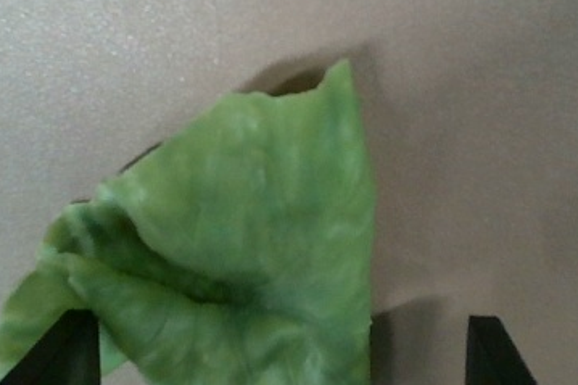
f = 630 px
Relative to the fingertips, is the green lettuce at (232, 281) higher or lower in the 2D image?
higher
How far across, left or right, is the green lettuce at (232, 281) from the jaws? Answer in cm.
1.1cm to the left
